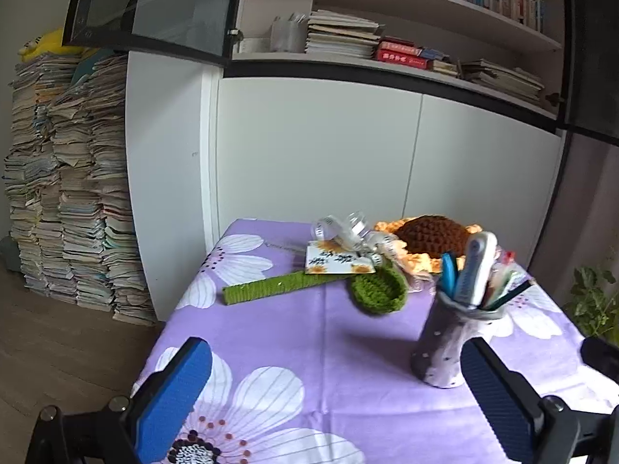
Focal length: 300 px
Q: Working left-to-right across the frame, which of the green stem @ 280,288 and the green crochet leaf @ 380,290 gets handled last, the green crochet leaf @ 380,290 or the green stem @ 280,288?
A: the green crochet leaf
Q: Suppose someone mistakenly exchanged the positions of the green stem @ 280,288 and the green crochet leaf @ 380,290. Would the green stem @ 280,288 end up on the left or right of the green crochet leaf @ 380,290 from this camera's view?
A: right
